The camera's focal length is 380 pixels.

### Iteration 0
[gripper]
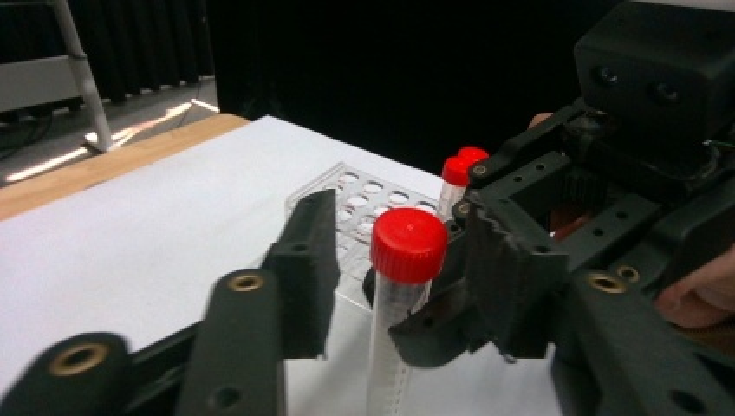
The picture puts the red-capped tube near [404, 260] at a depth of 11.3 centimetres.

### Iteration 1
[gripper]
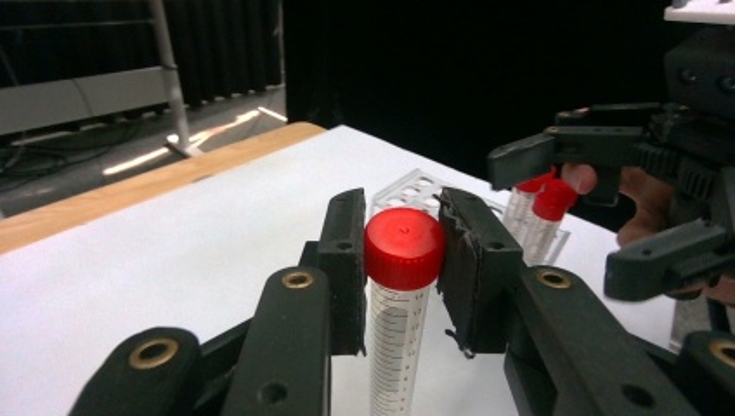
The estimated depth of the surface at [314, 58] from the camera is 143.8 centimetres.
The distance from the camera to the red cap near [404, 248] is 8.8 centimetres.
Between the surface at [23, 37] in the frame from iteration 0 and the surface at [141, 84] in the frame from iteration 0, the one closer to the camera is the surface at [23, 37] in the frame from iteration 0.
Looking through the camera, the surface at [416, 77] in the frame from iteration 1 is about 116.0 centimetres away.

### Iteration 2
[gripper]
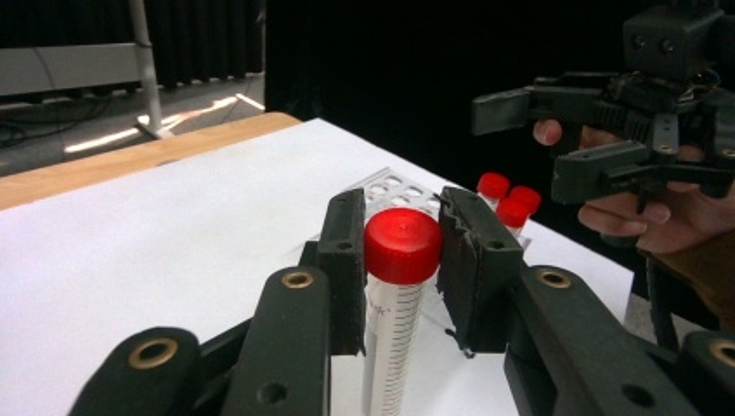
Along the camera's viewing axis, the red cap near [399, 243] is 8.6 centimetres out.
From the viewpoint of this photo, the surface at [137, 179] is 42.0 centimetres away.

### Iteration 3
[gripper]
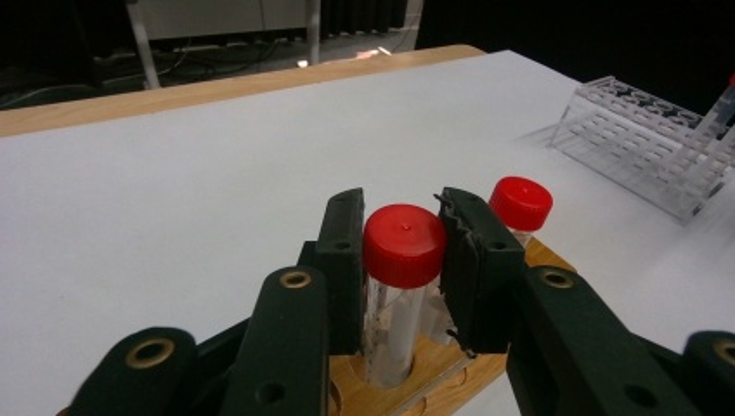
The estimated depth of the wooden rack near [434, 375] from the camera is 13.1 centimetres.
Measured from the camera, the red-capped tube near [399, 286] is 9.0 centimetres away.
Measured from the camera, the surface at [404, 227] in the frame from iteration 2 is 9.0 centimetres away.
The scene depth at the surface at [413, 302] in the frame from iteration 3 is 9.6 centimetres.
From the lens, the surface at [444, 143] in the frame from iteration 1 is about 118.0 centimetres away.
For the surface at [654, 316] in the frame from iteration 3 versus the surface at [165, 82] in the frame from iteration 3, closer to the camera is the surface at [654, 316] in the frame from iteration 3.
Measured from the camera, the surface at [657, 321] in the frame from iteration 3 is 26.5 centimetres away.
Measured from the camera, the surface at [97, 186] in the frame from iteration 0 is 39.7 centimetres away.
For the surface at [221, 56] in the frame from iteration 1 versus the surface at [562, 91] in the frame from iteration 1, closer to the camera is the surface at [562, 91] in the frame from iteration 1.
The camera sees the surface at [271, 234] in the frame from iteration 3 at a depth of 28.4 centimetres.
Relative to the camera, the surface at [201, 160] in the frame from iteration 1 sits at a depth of 55.0 centimetres.
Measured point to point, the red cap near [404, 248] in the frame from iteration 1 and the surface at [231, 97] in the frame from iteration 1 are 258.3 centimetres apart.
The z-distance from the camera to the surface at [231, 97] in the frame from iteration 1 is 240.6 centimetres.
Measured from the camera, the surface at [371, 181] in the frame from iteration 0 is 32.5 centimetres away.
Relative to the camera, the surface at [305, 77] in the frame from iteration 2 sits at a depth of 145.4 centimetres.
